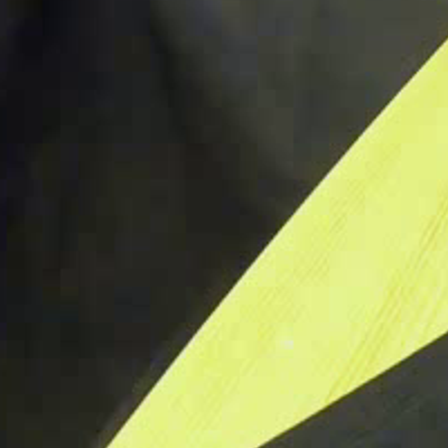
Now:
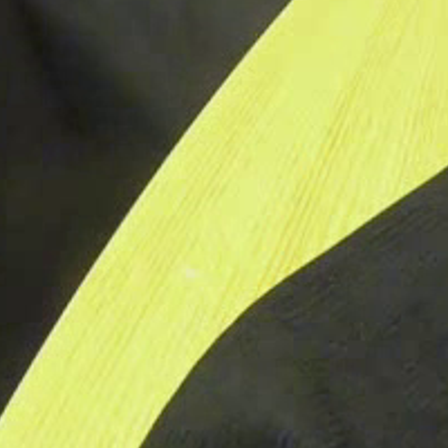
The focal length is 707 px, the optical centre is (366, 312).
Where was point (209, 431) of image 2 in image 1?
out of view
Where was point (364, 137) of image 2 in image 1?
out of view
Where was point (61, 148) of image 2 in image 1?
[180, 180]
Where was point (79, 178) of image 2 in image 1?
[194, 210]
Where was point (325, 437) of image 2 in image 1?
out of view
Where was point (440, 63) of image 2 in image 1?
out of view
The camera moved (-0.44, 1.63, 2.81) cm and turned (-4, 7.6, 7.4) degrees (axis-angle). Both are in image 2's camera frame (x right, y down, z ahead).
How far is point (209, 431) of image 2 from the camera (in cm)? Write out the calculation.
Same point in image 1: out of view, so can't triangulate
Depth by eye: about 17.1 cm
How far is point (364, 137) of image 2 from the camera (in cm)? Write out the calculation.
Same point in image 1: out of view, so can't triangulate
Depth by eye: about 28.3 cm
